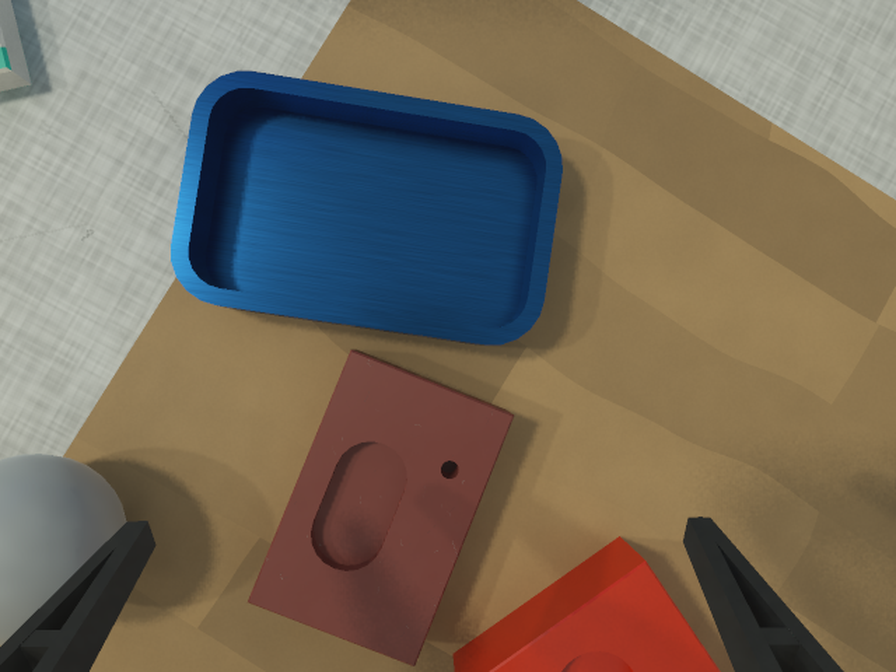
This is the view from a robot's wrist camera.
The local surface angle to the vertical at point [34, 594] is 53°.
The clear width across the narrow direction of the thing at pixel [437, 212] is 5 cm.
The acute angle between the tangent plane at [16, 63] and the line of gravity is 1°.
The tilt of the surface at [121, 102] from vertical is 90°.
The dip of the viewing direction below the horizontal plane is 87°.
